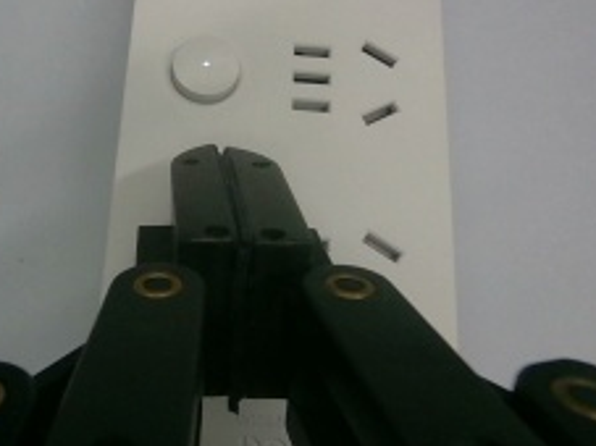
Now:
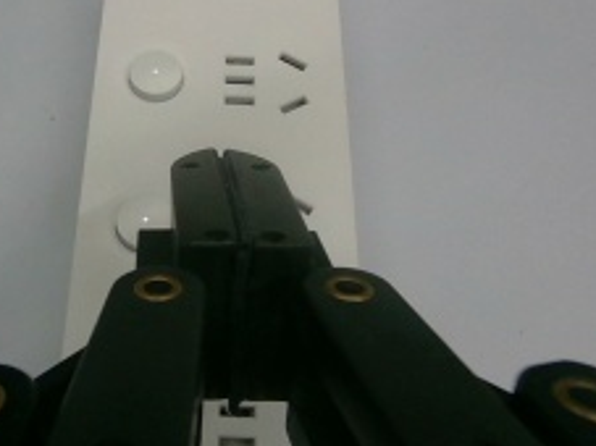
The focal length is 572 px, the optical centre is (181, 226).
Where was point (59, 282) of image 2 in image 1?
[98, 149]
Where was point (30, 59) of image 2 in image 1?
out of view
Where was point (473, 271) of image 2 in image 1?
[556, 155]
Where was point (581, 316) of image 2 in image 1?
out of view
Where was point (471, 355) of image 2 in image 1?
[549, 243]
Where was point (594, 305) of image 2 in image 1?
out of view
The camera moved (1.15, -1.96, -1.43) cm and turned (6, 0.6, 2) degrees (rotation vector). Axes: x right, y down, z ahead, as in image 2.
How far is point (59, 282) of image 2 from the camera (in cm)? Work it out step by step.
In image 1: (98, 149)
Lens distortion: small
Corrected for the turn = (98, 149) rotated by (-6, -0.6, -2) degrees = (91, 212)
Shift in y = 212 - 282 = -70 px
Pixels from centre = 212 - 226 = -14 px
Depth = (focal length * move down - pixels from centre * move ahead) / shift = (572 * (-1.96) - (-14) * (-1.43)) / (-70) = (-1121.12 - 20.02) / (-70) = -1141.14 / (-70) = 16.3 cm
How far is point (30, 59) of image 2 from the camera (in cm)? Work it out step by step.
In image 1: out of view, so can't triangulate
Depth ~ 19.3 cm
